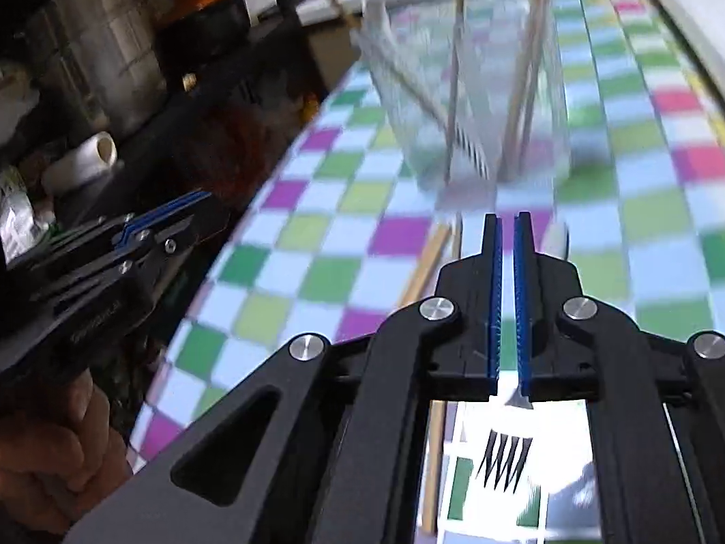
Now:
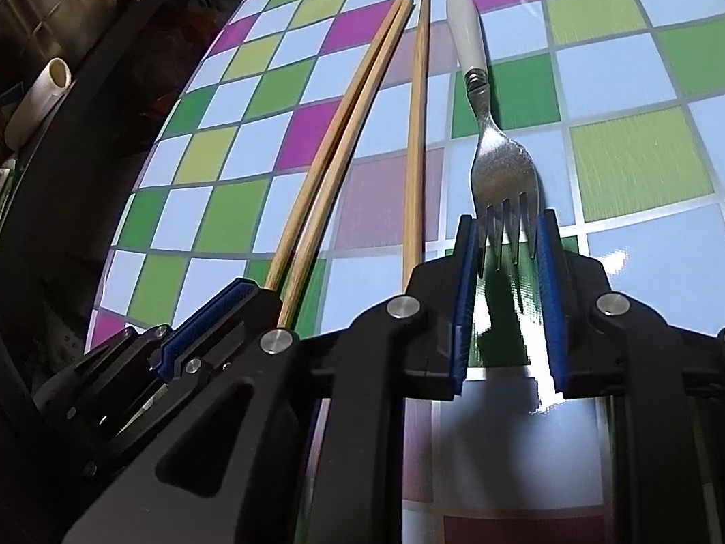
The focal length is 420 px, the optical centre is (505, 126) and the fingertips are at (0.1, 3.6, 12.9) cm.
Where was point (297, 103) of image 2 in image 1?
[346, 302]
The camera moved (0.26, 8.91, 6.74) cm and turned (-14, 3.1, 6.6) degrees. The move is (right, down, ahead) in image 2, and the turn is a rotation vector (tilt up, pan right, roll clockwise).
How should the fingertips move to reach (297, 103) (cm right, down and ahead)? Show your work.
Same point in image 1: (346, 302)
Lens distortion: too large to triangulate
Depth ≈ 23.2 cm
Right of the camera ≈ -12.7 cm
Down from the camera ≈ -1.4 cm
From the fingertips = (right, down, depth) - fingertips = (-12.7, -1.4, 23.2) - (0.1, 3.6, 12.9) = (-12.8, -5.0, 10.3) cm
Between the fingers? no
